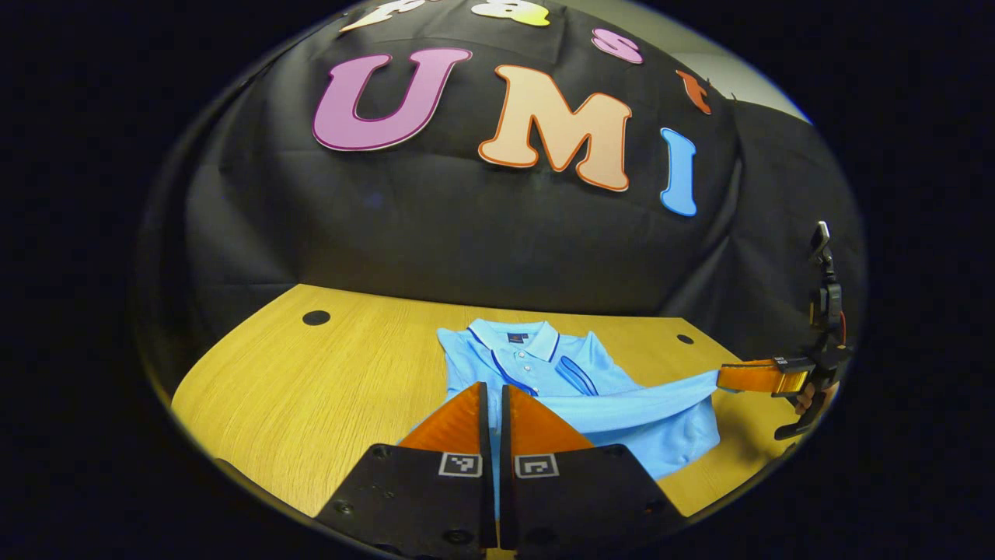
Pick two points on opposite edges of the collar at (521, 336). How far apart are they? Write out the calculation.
Real size ≈ 16.0 cm
Edges: (470, 326), (557, 343)
Apparent size = √((557 − 470)² + (343 − 326)²) = 89 px
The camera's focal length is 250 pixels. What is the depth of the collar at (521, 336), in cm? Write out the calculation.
Distance from the camera = focal length × real size ÷ apparent size = 250 × 16.0 ÷ 89 = 44.9 cm
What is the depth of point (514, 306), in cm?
55.1
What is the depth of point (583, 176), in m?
0.433
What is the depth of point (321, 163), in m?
0.336
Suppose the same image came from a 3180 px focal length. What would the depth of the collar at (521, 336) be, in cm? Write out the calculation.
Distance from the camera = focal length × real size ÷ apparent size = 3180 × 16.0 ÷ 89 = 571.7 cm
